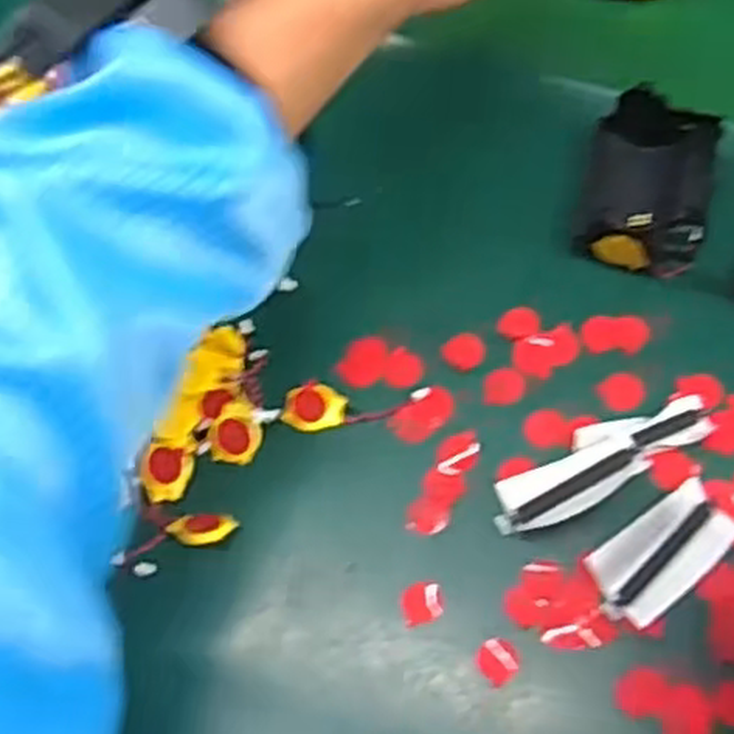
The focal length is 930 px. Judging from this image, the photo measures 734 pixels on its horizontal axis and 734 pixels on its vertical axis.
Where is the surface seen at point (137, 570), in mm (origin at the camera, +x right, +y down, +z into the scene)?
(-89, 79, 362)

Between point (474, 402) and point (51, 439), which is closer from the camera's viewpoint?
point (51, 439)

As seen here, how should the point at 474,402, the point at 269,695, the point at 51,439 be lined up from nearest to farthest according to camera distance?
1. the point at 51,439
2. the point at 269,695
3. the point at 474,402

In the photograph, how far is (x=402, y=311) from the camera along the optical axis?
414 mm

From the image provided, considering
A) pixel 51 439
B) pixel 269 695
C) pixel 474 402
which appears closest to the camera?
pixel 51 439

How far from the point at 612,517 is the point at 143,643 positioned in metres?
0.187

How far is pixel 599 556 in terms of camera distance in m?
0.355

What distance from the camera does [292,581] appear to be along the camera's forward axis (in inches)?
14.35

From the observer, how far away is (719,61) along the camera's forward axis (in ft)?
1.697

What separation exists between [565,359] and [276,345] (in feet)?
0.407

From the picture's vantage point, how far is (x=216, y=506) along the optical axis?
0.375m

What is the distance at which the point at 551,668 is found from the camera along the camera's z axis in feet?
1.130

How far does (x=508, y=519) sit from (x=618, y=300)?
0.113m

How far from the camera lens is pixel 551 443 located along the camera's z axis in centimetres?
38.1

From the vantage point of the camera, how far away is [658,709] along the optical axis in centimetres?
33.7

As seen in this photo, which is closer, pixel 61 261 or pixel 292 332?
pixel 61 261

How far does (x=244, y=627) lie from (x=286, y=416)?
8.7 cm

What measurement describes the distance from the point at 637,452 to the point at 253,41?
21.0 centimetres

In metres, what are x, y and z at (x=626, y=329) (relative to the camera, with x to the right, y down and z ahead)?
(0.112, -0.016, 0.401)

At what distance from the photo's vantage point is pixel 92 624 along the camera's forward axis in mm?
259

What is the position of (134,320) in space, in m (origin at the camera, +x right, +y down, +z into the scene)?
(-0.065, -0.013, 0.265)

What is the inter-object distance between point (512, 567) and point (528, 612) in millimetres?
18

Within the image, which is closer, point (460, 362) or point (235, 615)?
point (235, 615)
